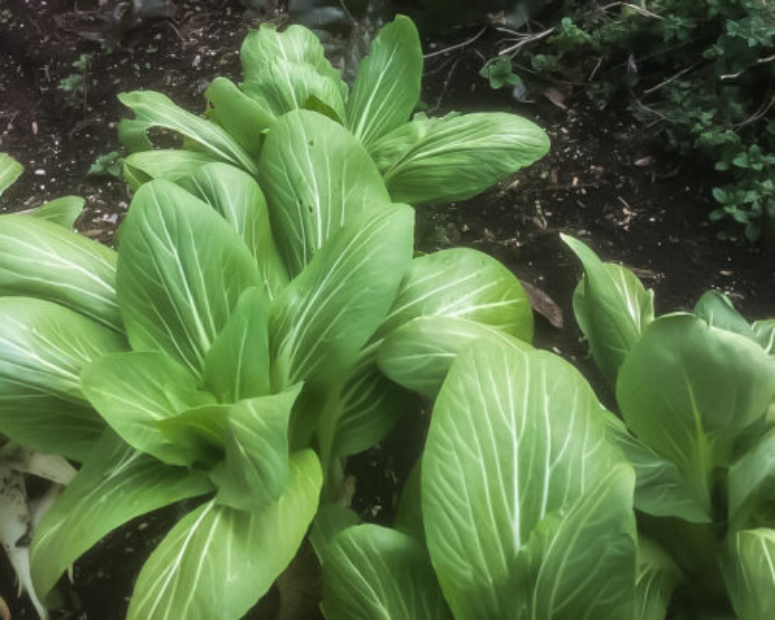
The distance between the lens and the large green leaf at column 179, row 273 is 75.2 cm.
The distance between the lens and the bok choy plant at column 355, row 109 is 96.8 cm.
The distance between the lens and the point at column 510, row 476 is 65.7 cm.
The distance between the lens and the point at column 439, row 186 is 89.5 cm.
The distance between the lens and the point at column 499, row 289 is 77.7 cm.
